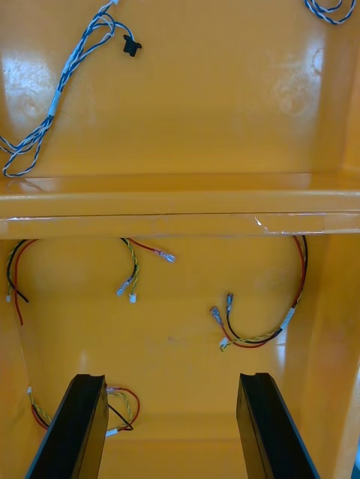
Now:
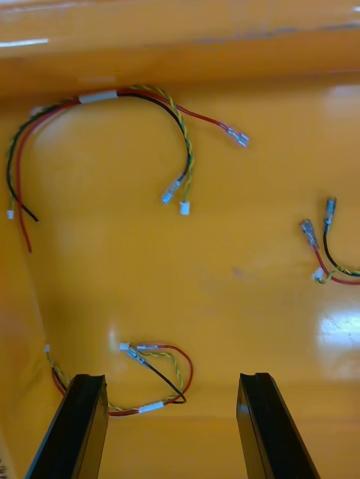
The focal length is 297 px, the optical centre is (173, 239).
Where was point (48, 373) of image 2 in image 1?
[29, 409]
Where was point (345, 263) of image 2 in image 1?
[243, 334]
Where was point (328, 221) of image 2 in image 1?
[228, 308]
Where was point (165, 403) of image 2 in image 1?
[118, 430]
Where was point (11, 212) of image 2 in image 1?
[9, 296]
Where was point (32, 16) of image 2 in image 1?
[37, 221]
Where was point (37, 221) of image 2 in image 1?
[28, 301]
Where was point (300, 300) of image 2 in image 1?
[213, 358]
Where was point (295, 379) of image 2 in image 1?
[214, 412]
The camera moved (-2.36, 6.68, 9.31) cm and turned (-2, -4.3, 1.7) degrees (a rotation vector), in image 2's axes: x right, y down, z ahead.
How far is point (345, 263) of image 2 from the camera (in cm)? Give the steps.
Same point in image 1: (243, 334)
Lens distortion: small
With the camera's turn undone = (243, 334) rotated by (2, 4.3, -1.7) degrees = (269, 322)
Shift in x = 269 - 345 = -76 px
Pixels from centre = 269 - 173 = 96 px
Depth = (focal length · move right - pixels from centre · move ahead) / shift = (297 · (-2.36) - 96 · 9.31) / (-76) = (-700.92 - 893.76) / (-76) = -1594.68 / (-76) = 21.0 cm
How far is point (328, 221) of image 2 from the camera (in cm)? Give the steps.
Same point in image 1: (228, 308)
Lens distortion: small
With the camera's turn undone = (228, 308) rotated by (2, 4.3, -1.7) degrees = (253, 296)
Shift in x = 253 - 328 = -75 px
Pixels from centre = 253 - 173 = 80 px
Depth = (focal length · move right - pixels from centre · move ahead) / shift = (297 · (-2.36) - 80 · 9.31) / (-75) = (-700.92 - 744.8) / (-75) = -1445.72 / (-75) = 19.3 cm
